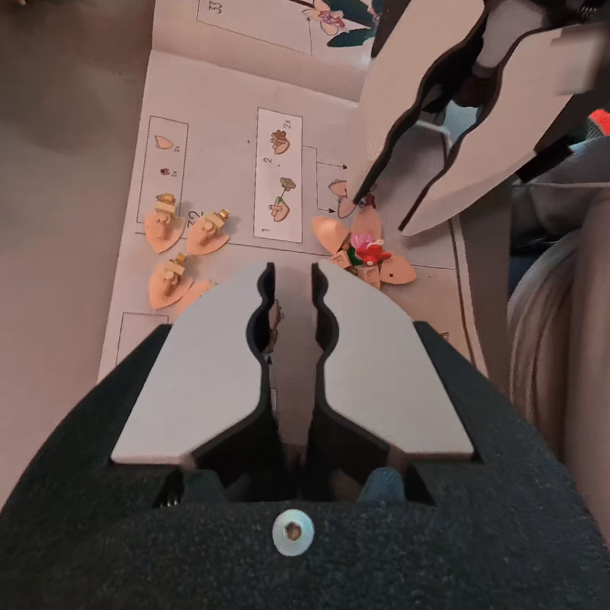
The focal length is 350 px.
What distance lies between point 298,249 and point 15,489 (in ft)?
0.439

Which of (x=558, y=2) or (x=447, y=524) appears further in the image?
(x=558, y=2)

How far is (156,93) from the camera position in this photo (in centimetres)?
16.5

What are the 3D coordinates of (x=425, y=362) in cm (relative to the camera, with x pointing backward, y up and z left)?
(-8.4, -1.3, -2.8)

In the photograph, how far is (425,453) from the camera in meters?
0.066

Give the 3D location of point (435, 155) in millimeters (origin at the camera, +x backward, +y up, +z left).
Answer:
(-217, 94, -81)

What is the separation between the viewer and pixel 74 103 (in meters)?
0.152

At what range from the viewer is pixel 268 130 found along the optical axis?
0.596 ft

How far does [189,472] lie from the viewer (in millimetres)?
63

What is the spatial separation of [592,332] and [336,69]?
20.2 cm

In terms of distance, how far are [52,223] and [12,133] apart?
44 mm

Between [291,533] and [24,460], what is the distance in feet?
0.375

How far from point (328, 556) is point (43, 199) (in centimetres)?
16.2

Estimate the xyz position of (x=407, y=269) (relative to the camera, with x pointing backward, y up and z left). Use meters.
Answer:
(-0.177, 0.018, -0.051)

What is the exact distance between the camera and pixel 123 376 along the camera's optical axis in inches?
3.13

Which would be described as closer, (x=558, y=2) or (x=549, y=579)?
(x=549, y=579)

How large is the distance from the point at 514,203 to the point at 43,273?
13.18 inches

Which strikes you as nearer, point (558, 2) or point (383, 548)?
point (383, 548)

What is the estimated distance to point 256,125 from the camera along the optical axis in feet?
0.590

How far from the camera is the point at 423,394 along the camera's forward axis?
0.251 feet

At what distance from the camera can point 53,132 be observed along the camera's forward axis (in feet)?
0.479
